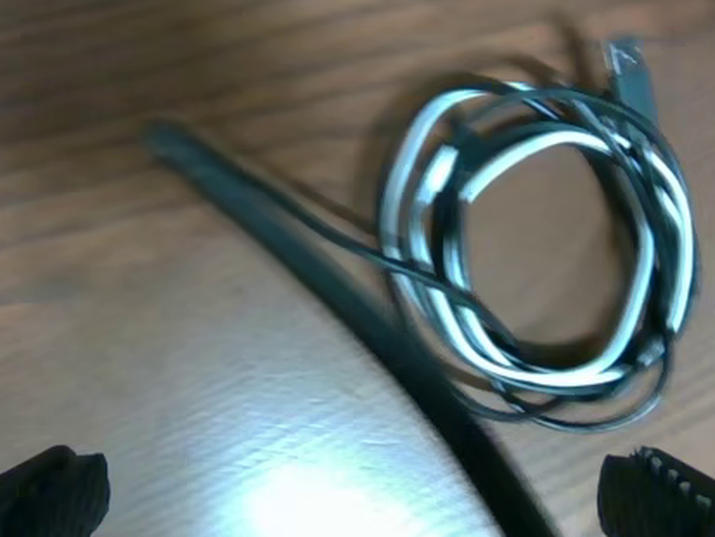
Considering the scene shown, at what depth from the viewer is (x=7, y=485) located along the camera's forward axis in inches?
3.02

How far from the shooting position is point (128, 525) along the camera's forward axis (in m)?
0.20

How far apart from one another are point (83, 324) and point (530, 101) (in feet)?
0.65

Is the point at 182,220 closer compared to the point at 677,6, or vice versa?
the point at 182,220

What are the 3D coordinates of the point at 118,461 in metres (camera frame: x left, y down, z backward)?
(0.088, 0.071, -0.204)

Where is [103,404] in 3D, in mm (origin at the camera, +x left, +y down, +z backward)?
(93, 49, -203)

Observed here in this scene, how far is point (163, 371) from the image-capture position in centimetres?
20.8

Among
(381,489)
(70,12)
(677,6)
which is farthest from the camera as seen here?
(677,6)

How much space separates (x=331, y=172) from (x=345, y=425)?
0.10 m

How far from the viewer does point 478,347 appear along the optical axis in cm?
22.6

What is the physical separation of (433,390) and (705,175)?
6.66 inches

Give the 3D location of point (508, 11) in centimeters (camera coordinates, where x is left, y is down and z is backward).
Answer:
(-6.5, -11.0, -24.3)

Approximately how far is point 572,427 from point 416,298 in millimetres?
92

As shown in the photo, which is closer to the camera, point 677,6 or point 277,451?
point 277,451

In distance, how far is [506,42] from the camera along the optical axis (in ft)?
0.80

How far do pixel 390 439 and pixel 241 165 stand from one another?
124 millimetres

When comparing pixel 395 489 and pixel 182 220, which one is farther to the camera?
pixel 395 489

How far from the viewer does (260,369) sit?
8.53 inches

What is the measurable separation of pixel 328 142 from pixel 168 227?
0.07 meters

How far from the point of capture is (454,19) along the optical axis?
0.24 meters

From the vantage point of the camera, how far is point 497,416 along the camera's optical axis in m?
0.24

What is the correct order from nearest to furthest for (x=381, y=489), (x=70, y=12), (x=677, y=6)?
1. (x=70, y=12)
2. (x=381, y=489)
3. (x=677, y=6)

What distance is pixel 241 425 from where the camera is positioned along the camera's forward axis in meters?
0.21
